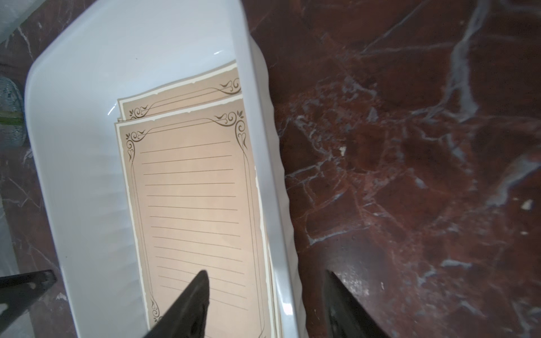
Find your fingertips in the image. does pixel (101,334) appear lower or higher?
Lower.

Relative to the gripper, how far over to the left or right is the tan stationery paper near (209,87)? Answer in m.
Left: 0.052 meters.

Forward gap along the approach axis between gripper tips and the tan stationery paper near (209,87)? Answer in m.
0.124 meters.

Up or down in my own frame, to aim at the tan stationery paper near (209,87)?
Up.

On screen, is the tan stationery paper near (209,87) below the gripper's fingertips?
No.

